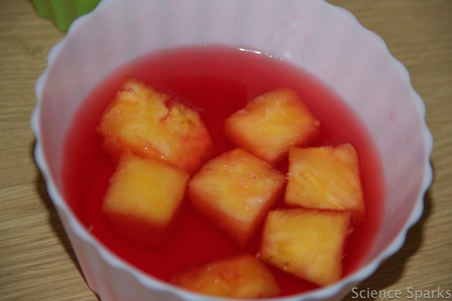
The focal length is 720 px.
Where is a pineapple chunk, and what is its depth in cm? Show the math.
Location: (154, 127)
Opposite edges: (107, 108), (212, 151)
Span in the image = sqrt((212 - 107)**2 + (151 - 108)**2) = 113 px
True span ~ 3.2 cm
Distance from the camera = focal length * true span / span in the image = 720 * 3.2 / 113 = 20.4 cm
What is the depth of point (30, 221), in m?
0.204
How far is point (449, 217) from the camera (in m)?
0.219
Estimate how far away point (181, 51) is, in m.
0.228
